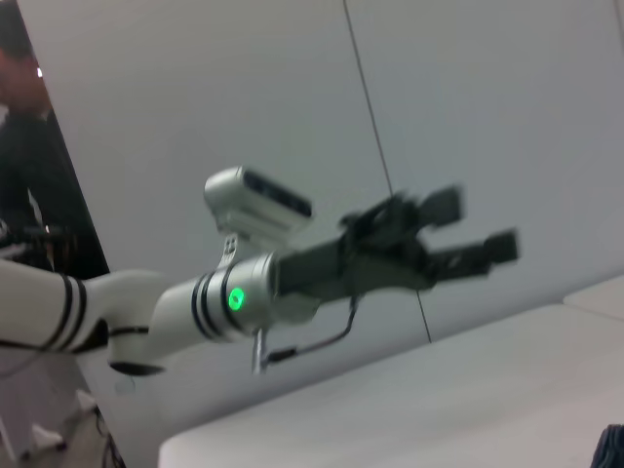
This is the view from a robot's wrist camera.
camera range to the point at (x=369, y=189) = 82.7 cm
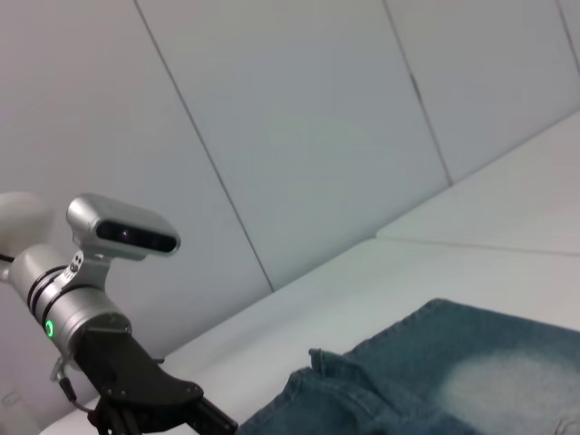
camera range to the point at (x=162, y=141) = 83.2 cm
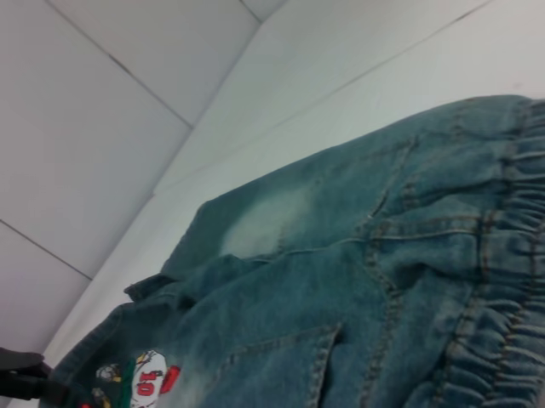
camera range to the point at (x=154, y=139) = 107.0 cm
